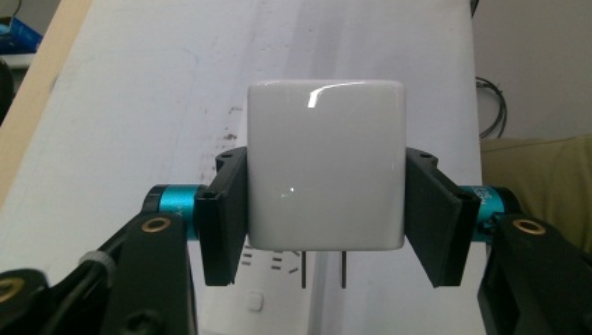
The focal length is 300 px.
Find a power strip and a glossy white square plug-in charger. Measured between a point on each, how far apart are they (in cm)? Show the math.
Power strip: at (264, 306), depth ≈ 23.0 cm
Glossy white square plug-in charger: at (326, 130), depth ≈ 9.5 cm
Offset across the image ≈ 12.2 cm
Depth offset = 23.0 − 9.5 = 13.5 cm
Total distance = √(offset across the image² + depth offset²) = √(12.2² + 13.5²) = 18.2 cm
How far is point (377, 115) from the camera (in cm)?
9.5
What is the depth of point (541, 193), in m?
0.364
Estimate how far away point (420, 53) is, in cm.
31.0
